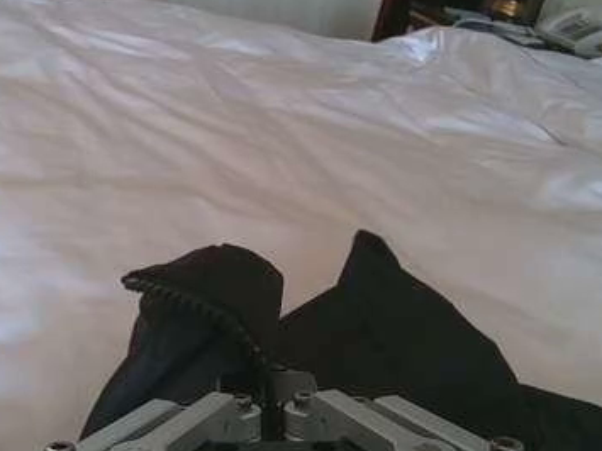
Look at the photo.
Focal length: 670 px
As far as I can tell, point (x=518, y=7) is 8 feet from the camera.
Relative to the camera, point (x=453, y=89) sits at a depth of 5 feet.
Point (x=563, y=50) sits deeper in the scene than point (x=597, y=119), by 3 feet.
